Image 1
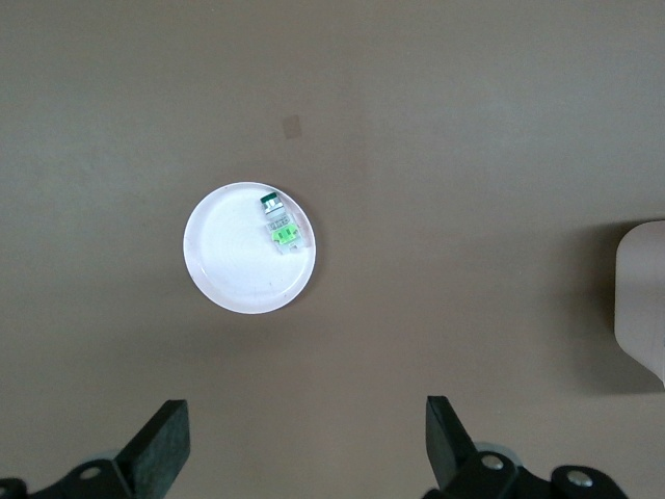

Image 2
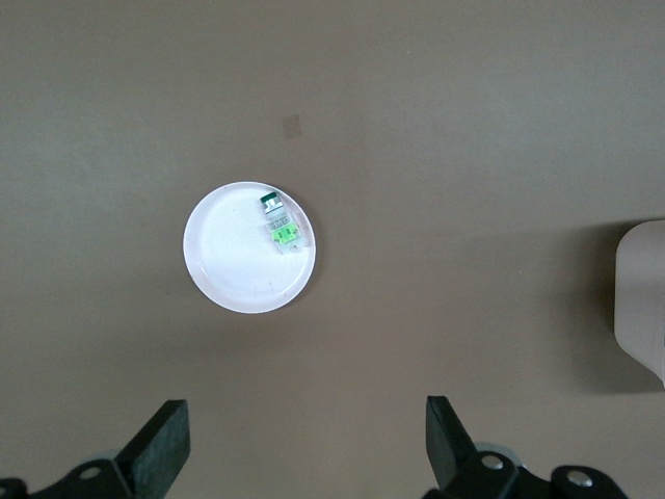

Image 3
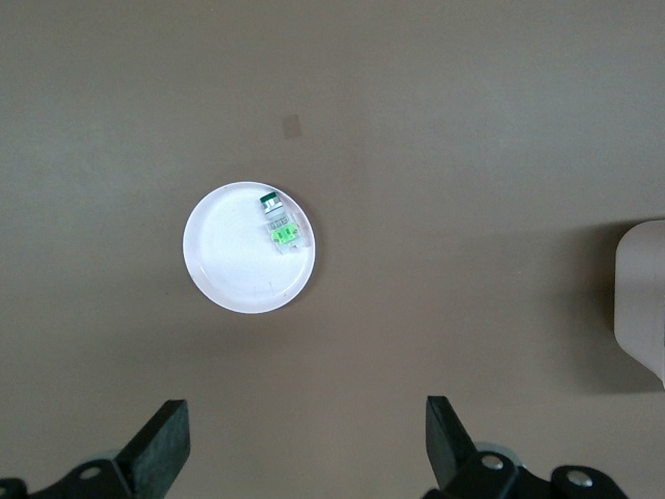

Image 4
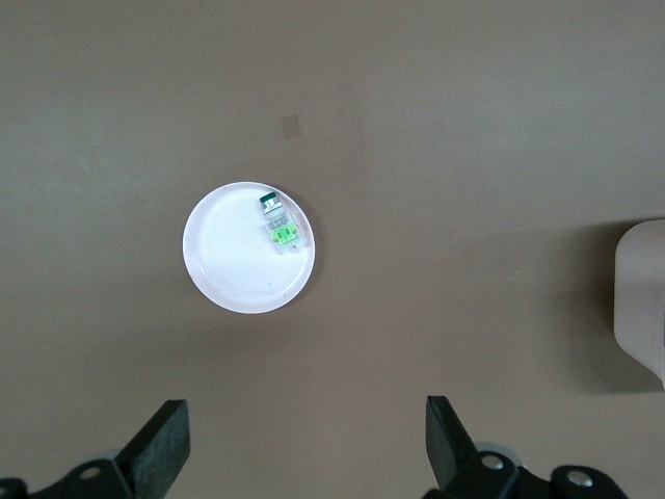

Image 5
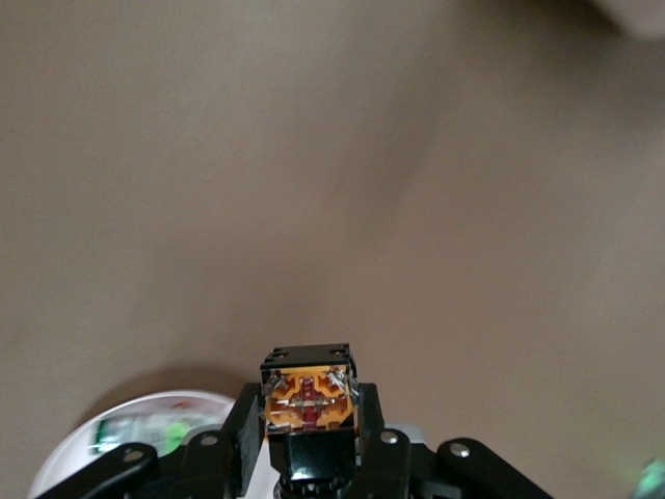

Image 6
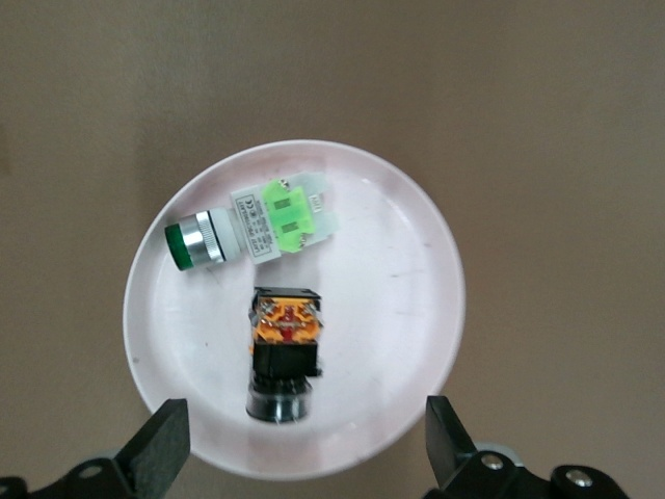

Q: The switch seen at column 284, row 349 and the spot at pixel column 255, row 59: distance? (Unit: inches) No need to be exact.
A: 6
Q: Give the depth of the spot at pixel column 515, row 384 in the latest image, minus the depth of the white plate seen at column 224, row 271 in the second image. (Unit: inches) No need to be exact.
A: -12
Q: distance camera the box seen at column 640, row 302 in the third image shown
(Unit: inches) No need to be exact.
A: 20
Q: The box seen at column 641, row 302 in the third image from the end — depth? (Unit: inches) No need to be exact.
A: 20
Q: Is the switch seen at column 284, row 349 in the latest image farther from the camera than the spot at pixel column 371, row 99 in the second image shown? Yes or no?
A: no
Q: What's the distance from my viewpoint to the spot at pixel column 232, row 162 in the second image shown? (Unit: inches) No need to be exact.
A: 22
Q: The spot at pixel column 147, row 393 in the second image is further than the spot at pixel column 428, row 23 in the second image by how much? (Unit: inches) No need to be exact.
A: 4
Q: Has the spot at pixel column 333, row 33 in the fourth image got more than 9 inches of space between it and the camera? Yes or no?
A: yes
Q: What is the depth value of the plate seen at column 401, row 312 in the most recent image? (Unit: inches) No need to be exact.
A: 10
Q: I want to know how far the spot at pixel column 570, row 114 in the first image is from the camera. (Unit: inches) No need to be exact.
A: 21
